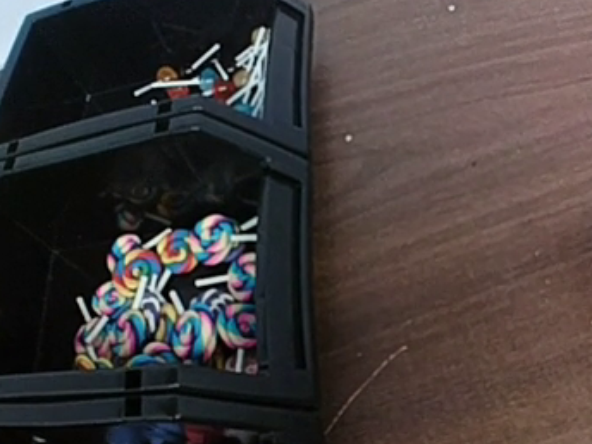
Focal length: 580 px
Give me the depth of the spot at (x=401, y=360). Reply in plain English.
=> Its depth is about 10.0 inches.
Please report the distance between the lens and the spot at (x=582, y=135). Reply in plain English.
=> About 11.3 inches from the camera.
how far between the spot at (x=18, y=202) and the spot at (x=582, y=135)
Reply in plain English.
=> About 12.1 inches, straight-line.
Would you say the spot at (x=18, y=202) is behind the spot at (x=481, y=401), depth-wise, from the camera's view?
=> Yes
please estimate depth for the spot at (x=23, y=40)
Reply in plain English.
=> About 12.8 inches from the camera.
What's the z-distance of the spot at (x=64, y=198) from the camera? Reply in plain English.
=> It's roughly 11.5 inches from the lens.
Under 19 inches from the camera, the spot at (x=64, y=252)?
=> Yes
